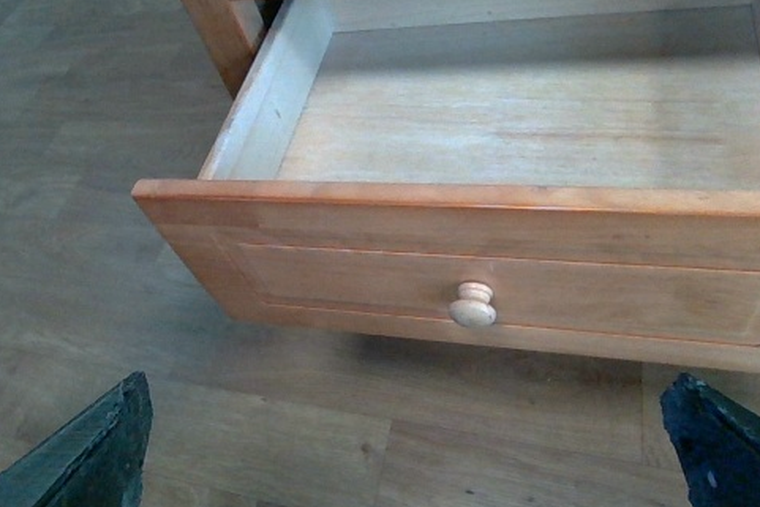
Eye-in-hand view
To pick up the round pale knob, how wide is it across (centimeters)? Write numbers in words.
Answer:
Two centimetres
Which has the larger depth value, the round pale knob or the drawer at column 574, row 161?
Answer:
The drawer
